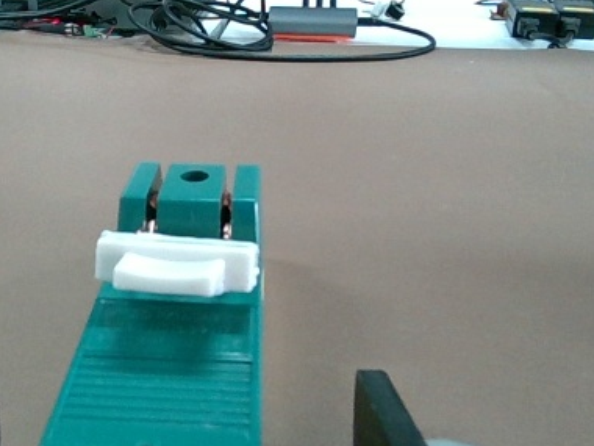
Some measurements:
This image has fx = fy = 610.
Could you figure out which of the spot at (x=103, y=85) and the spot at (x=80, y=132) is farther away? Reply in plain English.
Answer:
Depth comparison of the spot at (x=103, y=85) and the spot at (x=80, y=132): the farther is the spot at (x=103, y=85).
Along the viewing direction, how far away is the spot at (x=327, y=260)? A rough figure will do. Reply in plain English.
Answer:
The spot at (x=327, y=260) appears at a camera distance of 24 centimetres.
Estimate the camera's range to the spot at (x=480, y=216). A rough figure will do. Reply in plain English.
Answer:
The z-distance from the camera to the spot at (x=480, y=216) is 28 centimetres.
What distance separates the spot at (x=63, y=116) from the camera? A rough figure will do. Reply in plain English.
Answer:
Measured from the camera, the spot at (x=63, y=116) is 38 centimetres away.
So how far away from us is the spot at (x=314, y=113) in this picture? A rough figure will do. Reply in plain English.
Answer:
The spot at (x=314, y=113) lies at roughly 40 centimetres from the camera.
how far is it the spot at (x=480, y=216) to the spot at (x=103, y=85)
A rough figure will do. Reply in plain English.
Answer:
The real-world distance between the spot at (x=480, y=216) and the spot at (x=103, y=85) is approximately 30 centimetres.
